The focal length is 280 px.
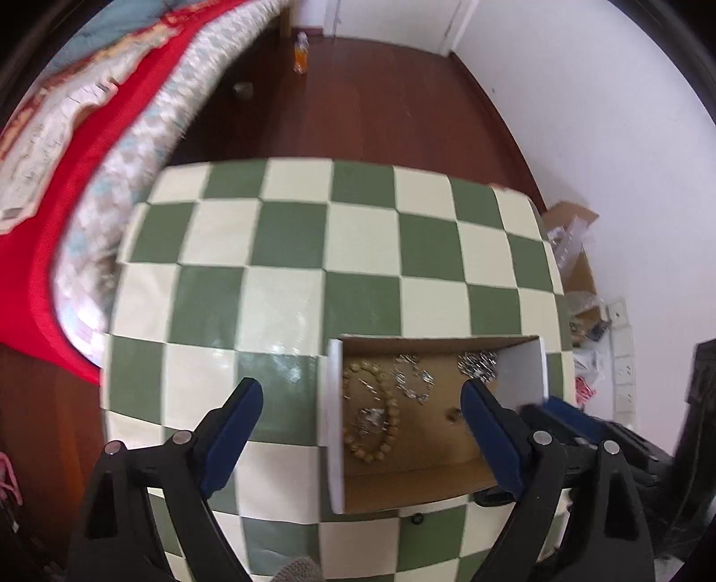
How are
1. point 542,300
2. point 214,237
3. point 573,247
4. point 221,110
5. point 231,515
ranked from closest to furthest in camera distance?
point 231,515, point 214,237, point 542,300, point 573,247, point 221,110

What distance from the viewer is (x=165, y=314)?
0.22 meters

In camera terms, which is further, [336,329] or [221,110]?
[221,110]

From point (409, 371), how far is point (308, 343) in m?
0.10

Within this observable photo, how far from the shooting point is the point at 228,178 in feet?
0.88

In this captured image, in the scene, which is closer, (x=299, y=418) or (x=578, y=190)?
(x=299, y=418)

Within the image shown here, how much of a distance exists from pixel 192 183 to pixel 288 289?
0.19m

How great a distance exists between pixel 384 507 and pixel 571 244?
0.91m

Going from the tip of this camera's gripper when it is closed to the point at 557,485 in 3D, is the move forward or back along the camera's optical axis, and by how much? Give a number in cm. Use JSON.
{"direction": "back", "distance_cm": 8.6}

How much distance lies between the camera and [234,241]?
0.822 ft

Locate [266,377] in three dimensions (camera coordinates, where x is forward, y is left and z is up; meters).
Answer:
(0.223, 0.081, -0.064)

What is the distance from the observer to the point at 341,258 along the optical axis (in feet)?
0.87

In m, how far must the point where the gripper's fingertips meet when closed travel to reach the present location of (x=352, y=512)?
0.10

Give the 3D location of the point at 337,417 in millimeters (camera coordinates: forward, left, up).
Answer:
(158, 14, -69)

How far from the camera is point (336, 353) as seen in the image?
0.17m

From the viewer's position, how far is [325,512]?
0.640ft

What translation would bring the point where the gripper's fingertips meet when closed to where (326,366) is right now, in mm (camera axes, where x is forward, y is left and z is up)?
(104, 29, -20)

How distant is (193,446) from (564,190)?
1197mm

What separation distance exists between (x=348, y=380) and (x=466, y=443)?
13.8cm

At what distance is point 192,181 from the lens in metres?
0.26

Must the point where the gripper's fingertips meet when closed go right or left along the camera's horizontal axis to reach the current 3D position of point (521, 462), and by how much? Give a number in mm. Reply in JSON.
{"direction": "right", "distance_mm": 47}

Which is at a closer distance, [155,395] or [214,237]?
[155,395]

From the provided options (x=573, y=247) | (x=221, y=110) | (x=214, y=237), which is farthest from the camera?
(x=221, y=110)

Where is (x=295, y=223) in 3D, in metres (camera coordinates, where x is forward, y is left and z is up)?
(0.267, 0.067, 0.082)

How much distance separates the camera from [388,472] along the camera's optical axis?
0.709 feet

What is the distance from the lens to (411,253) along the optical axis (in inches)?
11.05

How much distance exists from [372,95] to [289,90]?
392 millimetres
